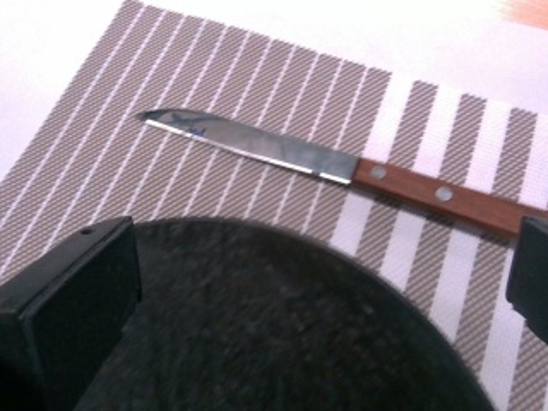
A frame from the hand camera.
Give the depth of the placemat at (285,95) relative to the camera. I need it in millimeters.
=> 177 mm
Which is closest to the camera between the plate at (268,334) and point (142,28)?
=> The plate at (268,334)
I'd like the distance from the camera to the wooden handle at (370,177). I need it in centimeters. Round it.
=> 15 cm
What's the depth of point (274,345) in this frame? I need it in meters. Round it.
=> 0.13 m
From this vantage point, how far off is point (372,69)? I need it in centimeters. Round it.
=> 18 cm
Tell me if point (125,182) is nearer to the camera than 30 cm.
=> Yes
